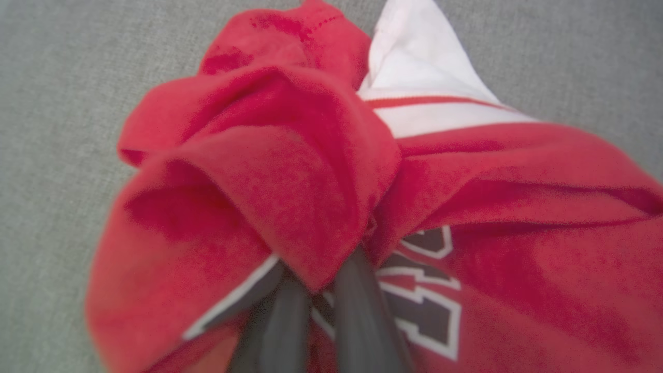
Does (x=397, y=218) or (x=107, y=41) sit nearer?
(x=397, y=218)

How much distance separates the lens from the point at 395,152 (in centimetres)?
7.8

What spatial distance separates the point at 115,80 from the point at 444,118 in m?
0.148

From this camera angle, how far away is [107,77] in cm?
12.0

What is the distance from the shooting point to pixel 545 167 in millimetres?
68

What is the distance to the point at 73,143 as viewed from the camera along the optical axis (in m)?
0.118

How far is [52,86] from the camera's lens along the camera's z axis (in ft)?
0.407

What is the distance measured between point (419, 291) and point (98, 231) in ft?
0.447

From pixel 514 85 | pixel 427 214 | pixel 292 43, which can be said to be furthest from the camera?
pixel 514 85

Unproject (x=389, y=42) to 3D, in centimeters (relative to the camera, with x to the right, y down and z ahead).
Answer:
(2.2, -5.1, 9.5)

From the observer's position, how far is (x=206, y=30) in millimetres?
119

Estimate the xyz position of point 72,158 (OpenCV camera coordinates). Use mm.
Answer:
(-124, -9, 117)

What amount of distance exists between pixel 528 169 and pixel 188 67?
138 mm

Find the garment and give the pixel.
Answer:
[289,171]

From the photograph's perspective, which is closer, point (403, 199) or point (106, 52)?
point (403, 199)

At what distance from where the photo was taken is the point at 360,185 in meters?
0.072

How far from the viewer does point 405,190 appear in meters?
0.076
